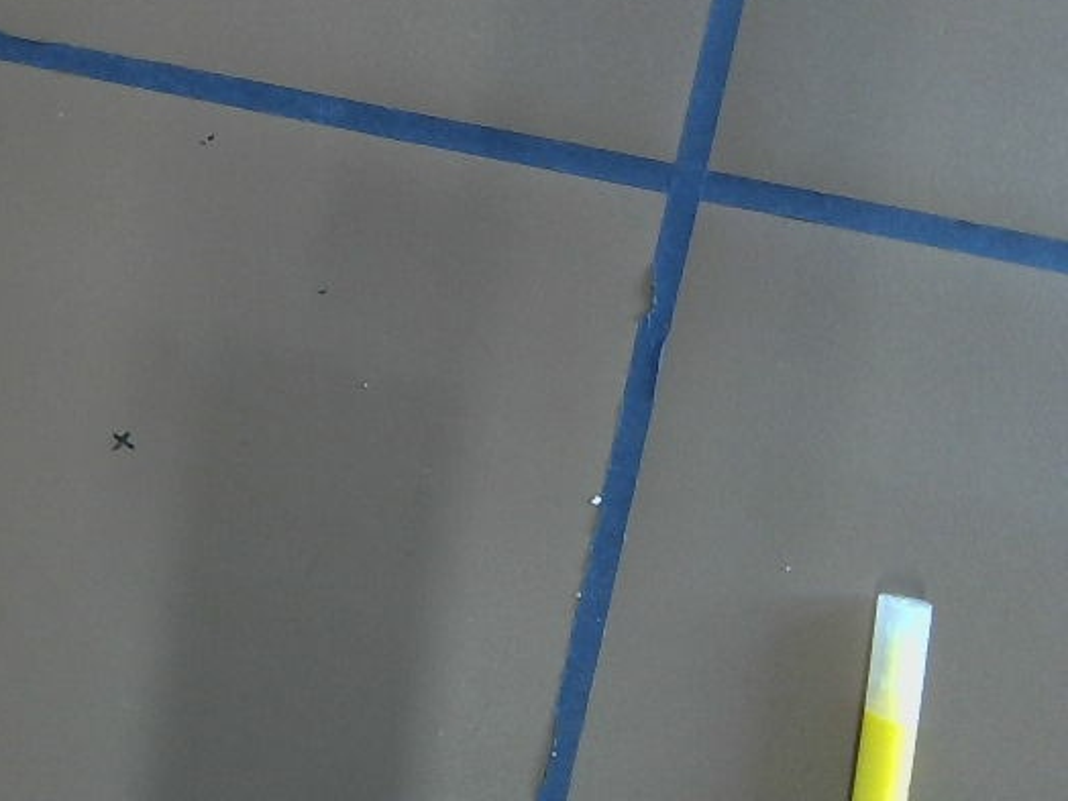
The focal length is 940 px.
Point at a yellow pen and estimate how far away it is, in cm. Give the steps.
Location: (901, 622)
Edges: (867, 696), (919, 703)
Size in the image = √((919 − 867)² + (703 − 696)²) = 52 px
True size ≈ 1.6 cm
Depth = focal length × true size ÷ size in the image = 940 × 1.6 ÷ 52 = 28.9 cm
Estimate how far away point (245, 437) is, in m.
0.318
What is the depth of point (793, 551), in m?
0.302
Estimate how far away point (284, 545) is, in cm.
31.6
